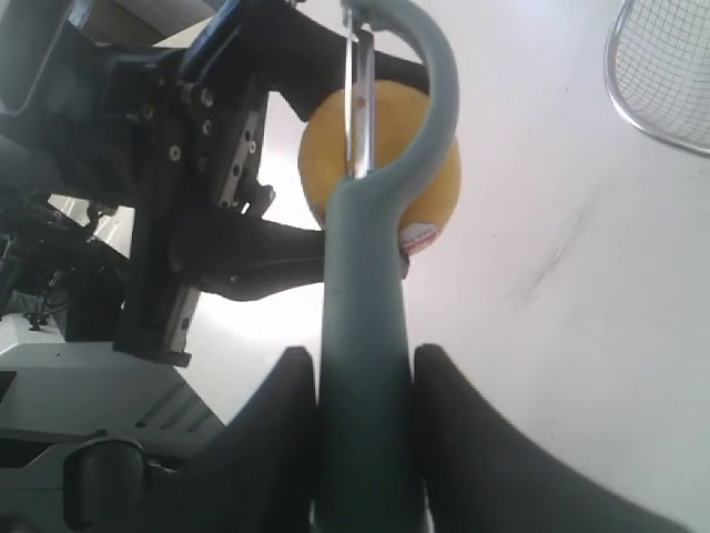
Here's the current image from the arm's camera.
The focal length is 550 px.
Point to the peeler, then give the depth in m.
365,300, 0.109 m
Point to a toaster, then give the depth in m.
This photo doesn't show any toaster.
